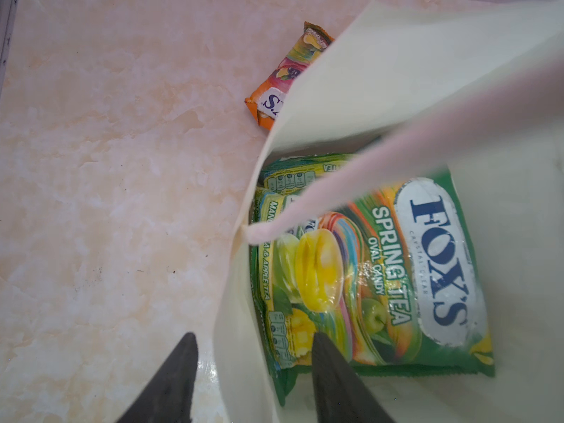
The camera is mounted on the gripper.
Camera distance of the spot at x=98, y=245? [inches] Roughly is fine. Answer in a sentence.
The depth is 11 inches.
Which of the spot at x=103, y=174 and the Spring Tea packet at x=400, y=279 is the camera farther from? Answer in a sentence.
The spot at x=103, y=174 is further.
Estimate the distance between the camera and the spot at x=38, y=158. [inches] Roughly is fine. Tell me briefly.
Depth: 11 inches.
